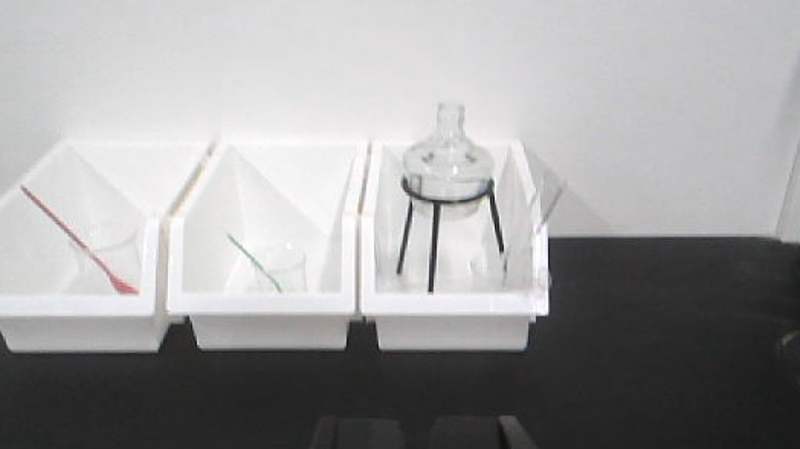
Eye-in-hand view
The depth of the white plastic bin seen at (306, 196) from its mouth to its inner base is 11 cm.
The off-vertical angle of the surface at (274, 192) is 12 deg.
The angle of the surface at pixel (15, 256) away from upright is 15 deg.
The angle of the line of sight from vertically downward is 63 deg.
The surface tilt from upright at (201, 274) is 6 deg.
